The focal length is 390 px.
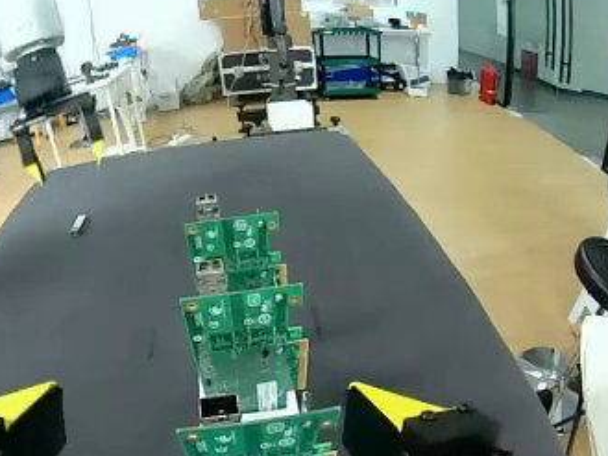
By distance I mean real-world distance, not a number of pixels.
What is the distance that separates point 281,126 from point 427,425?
2397 mm

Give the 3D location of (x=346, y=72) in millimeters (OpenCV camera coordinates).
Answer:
(478, -1543, 3693)

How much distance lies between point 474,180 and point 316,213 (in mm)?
2083

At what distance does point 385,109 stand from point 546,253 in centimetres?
218.9

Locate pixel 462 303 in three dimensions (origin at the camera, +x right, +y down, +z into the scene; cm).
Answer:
(17.4, 7.7, 39.1)

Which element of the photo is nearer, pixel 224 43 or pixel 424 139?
pixel 424 139

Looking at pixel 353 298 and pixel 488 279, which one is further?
pixel 488 279

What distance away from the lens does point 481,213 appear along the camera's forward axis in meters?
1.988

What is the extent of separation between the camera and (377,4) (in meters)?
3.831

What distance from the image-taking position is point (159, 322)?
0.370 meters

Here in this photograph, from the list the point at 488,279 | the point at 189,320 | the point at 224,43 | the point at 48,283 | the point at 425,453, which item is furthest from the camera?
the point at 224,43

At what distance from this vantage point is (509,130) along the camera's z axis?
10.398 ft

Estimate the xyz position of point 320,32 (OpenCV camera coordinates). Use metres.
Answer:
(0.247, -1.934, 3.539)

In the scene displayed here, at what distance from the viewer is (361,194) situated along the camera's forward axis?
0.591 meters

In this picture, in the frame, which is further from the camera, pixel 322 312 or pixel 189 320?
pixel 322 312

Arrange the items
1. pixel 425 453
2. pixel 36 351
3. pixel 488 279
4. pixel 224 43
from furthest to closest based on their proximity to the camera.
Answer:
pixel 224 43, pixel 488 279, pixel 36 351, pixel 425 453

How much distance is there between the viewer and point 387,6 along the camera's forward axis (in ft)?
12.668

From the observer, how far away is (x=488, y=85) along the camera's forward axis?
12.519ft

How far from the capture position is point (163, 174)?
67.0 cm

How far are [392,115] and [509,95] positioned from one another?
1.718m

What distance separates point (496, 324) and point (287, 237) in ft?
3.932

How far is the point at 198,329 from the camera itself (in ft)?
0.667

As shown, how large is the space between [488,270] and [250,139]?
128.6 cm
